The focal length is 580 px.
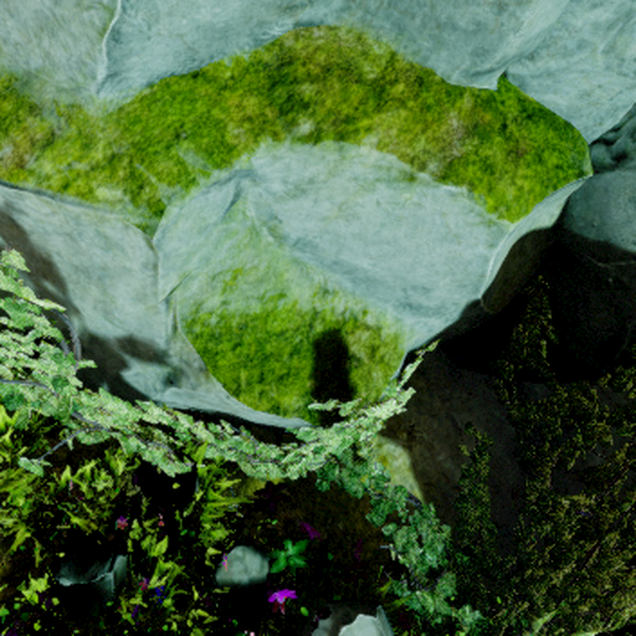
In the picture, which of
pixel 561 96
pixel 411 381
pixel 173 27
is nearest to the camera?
pixel 173 27

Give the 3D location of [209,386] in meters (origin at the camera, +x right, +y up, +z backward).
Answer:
(-0.71, -0.42, -3.80)

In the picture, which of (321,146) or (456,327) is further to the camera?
(456,327)

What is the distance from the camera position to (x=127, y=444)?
13.3ft

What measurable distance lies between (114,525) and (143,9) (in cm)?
353

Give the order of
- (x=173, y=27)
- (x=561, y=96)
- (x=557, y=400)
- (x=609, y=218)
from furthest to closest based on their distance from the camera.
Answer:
(x=557, y=400) → (x=609, y=218) → (x=561, y=96) → (x=173, y=27)

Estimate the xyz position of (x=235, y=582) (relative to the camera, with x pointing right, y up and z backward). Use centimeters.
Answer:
(-63, -190, -451)

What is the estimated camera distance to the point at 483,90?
11.4 feet

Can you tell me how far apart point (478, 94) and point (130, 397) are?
337 cm

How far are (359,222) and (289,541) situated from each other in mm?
2711

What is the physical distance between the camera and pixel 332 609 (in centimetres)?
442

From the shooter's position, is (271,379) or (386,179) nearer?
(386,179)

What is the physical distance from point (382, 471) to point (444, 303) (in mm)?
2071

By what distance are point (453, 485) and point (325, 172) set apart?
3728 millimetres

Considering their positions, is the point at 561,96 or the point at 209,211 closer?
the point at 209,211

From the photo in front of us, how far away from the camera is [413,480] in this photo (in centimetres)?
578

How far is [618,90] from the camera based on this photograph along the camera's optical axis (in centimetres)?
362

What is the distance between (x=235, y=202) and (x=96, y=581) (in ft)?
8.31

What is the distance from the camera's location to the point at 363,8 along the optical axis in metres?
3.27

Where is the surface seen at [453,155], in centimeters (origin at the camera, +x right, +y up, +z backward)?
(79, 98, -337)

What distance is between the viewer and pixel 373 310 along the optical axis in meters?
4.37

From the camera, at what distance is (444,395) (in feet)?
20.8

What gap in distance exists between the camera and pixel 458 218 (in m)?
3.50
